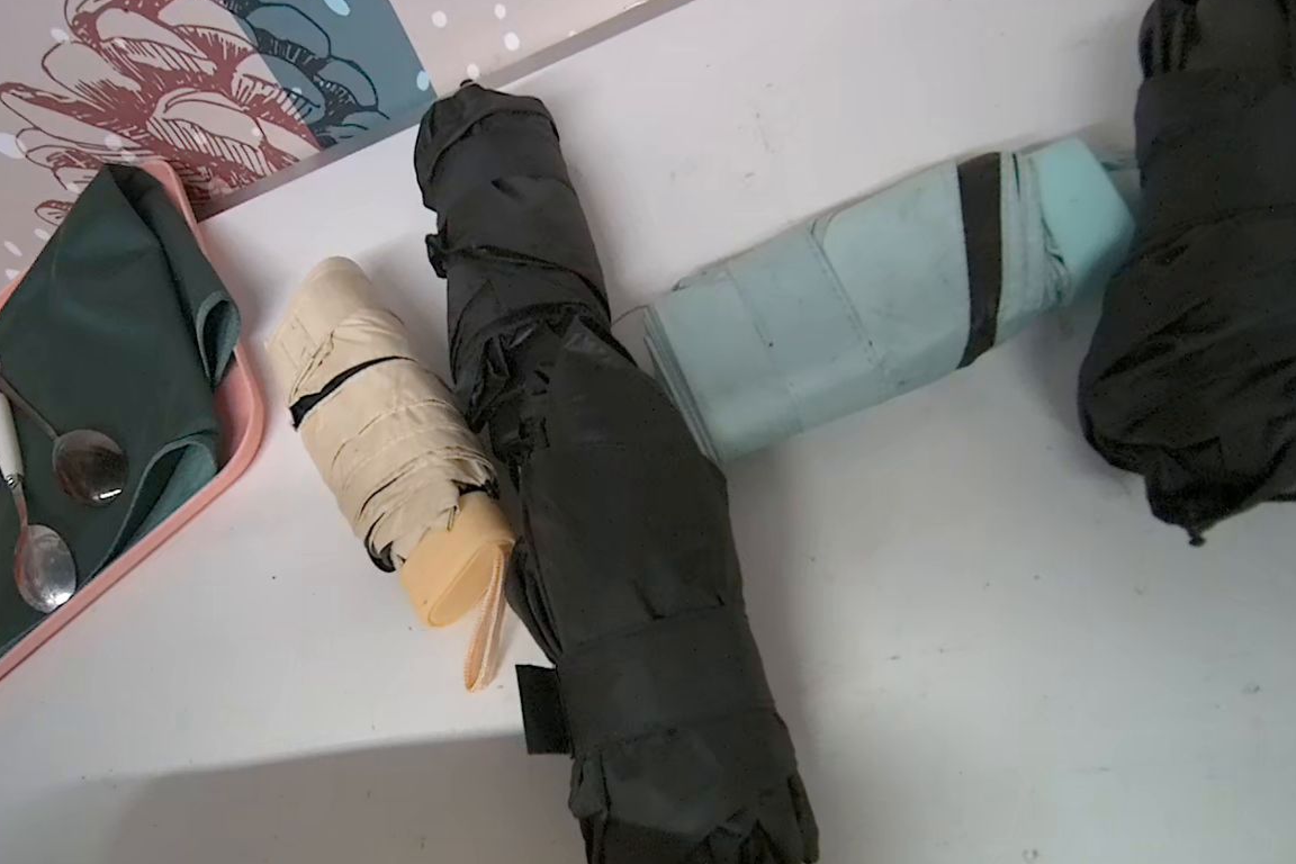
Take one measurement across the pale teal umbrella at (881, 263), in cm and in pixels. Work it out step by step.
Physical size ≈ 6.7 cm
Edge pixels: (854, 199), (931, 381)
Apparent size = sqrt((931 - 854)^2 + (381 - 199)^2) = 198 px
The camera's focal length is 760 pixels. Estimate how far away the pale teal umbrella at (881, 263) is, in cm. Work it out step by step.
Depth = focal length * physical size / apparent size = 760 * 6.7 / 198 = 25.7 cm
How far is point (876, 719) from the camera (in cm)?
24.8
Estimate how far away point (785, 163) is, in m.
0.329
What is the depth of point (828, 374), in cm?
25.9
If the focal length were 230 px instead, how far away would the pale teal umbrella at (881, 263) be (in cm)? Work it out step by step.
Depth = focal length * physical size / apparent size = 230 * 6.7 / 198 = 7.8 cm
